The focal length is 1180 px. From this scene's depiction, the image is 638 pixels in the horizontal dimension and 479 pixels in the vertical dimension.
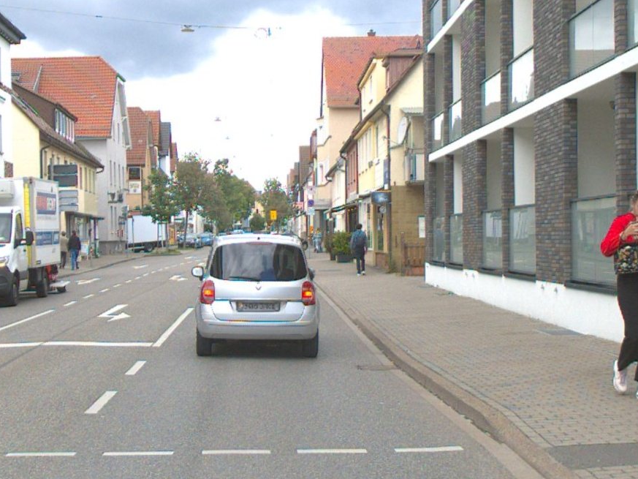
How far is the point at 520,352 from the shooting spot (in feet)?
47.1

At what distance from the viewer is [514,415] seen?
9.41 metres

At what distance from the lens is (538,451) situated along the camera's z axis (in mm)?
8125

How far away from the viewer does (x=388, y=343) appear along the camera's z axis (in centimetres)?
1691

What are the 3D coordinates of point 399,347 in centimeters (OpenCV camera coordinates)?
(108, 139, 1603)

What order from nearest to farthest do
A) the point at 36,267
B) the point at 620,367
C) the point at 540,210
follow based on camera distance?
the point at 620,367
the point at 540,210
the point at 36,267

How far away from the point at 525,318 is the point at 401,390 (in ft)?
26.9

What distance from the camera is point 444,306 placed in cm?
2376

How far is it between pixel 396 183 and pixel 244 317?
27.8 m

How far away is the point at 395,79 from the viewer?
46.1m

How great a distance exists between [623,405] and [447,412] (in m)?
1.50

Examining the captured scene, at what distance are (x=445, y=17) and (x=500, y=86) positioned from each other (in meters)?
7.63

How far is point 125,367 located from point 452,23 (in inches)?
678

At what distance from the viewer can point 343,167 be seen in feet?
226

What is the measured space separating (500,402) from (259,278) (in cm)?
550

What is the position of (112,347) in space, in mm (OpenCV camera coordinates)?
(-2907, 1450, 16428)

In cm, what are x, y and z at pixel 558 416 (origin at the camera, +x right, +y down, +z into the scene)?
(186, 131, 928)

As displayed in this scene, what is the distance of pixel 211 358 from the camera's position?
1518cm

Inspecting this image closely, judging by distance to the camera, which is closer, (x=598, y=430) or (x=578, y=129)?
(x=598, y=430)

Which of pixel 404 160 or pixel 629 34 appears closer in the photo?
pixel 629 34

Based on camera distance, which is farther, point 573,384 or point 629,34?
point 629,34

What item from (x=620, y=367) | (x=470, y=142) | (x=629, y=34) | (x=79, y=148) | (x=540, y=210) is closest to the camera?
(x=620, y=367)

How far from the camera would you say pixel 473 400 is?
1036cm
